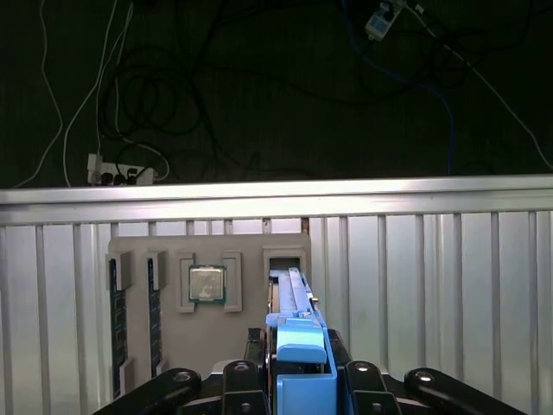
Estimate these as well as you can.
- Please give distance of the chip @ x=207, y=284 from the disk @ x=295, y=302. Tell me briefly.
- I'd say 0.178 m.
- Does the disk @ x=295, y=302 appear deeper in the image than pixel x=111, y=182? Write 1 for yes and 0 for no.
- 0
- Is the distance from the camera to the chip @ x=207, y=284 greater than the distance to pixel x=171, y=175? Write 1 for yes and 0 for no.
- 0
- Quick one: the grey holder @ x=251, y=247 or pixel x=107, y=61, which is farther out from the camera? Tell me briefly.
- Probably pixel x=107, y=61.
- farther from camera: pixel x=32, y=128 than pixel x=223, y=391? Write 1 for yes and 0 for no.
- 1
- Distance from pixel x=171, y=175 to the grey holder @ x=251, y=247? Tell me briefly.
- The distance is about 0.917 m.
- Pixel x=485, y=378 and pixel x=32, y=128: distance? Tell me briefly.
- The distance is about 1.432 m.
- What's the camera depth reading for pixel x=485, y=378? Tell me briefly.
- Approximately 0.355 m.
